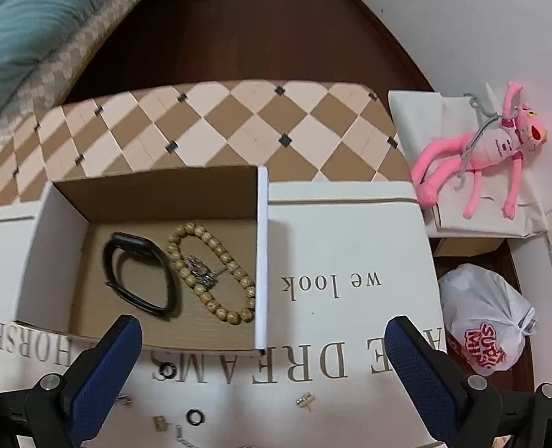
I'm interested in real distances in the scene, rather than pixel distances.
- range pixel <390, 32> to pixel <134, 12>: 1600 mm
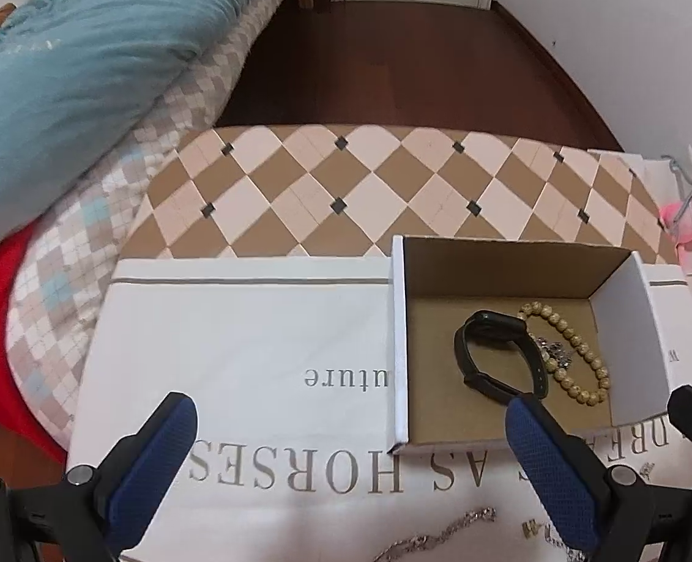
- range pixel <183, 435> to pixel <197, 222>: 259 mm
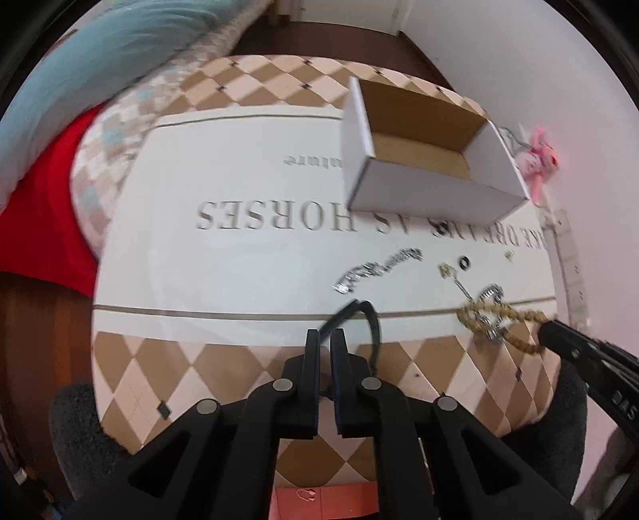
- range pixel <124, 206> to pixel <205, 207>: 103 mm
